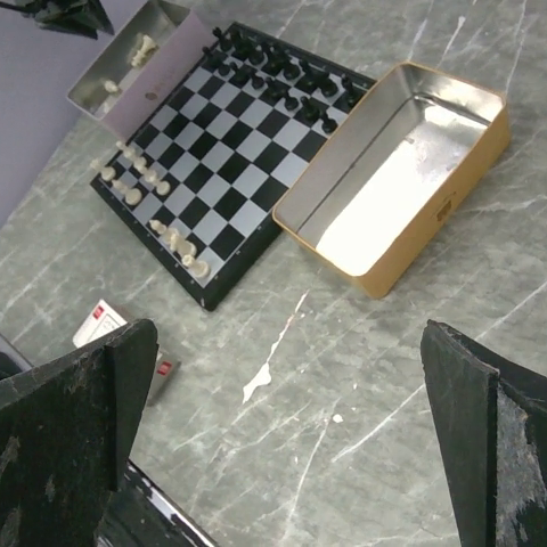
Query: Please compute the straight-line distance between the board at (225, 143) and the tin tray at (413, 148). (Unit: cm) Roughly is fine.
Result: Close to 21cm.
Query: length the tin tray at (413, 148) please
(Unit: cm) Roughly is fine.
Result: Around 19cm long.
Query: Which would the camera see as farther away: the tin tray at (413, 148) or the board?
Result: The board is more distant.
